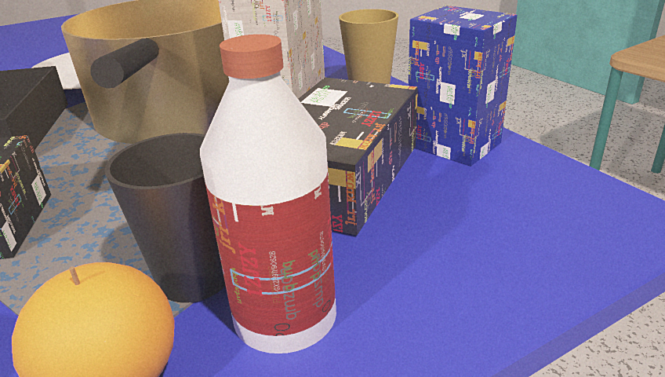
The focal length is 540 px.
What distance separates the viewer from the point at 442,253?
40.2cm

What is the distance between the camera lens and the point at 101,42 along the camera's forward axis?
52.6cm

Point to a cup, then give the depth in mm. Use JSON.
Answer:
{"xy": [169, 213], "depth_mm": 318}

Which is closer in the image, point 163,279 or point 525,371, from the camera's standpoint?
point 525,371

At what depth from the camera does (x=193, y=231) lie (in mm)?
331

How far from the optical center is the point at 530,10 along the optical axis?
2.474 meters

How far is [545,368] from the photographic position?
1.090 metres

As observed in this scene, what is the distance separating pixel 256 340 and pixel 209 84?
1.085ft

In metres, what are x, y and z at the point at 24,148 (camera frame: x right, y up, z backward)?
(-0.262, 0.034, -0.456)

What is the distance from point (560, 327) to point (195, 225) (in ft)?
0.771

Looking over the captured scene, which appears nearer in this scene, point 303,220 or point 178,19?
point 303,220

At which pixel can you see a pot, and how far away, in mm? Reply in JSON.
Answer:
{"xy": [162, 84], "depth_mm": 548}

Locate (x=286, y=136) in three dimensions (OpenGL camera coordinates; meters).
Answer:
(-0.023, 0.026, -0.265)

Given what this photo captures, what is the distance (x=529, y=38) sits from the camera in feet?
8.286

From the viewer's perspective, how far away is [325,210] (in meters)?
0.299

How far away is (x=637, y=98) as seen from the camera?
218.0 cm

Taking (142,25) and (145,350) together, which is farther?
(142,25)

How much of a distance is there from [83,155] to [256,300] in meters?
0.357

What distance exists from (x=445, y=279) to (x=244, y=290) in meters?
0.148

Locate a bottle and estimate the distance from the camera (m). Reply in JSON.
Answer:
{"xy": [270, 202], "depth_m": 0.270}
